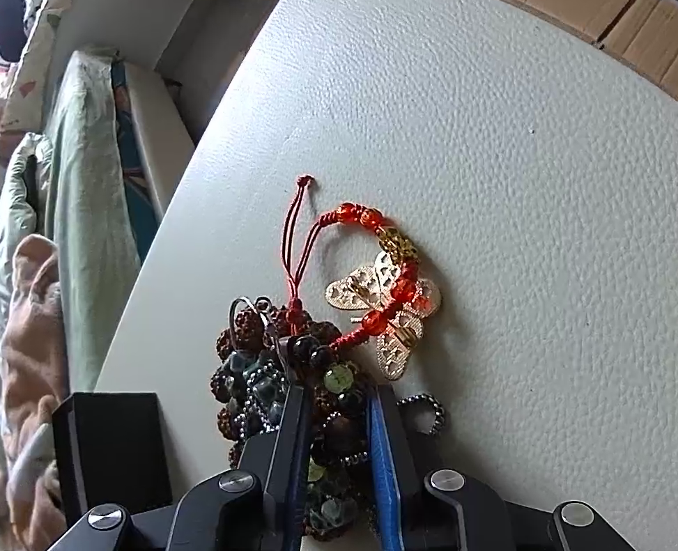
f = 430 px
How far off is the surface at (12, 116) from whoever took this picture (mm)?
Roughly 1231 mm from the viewpoint.
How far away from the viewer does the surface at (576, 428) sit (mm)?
About 88 mm from the camera.
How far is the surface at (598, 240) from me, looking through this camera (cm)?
Maybe 8.9 cm.
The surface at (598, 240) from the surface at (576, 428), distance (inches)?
It's about 1.8 in.
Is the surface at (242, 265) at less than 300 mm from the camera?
Yes.
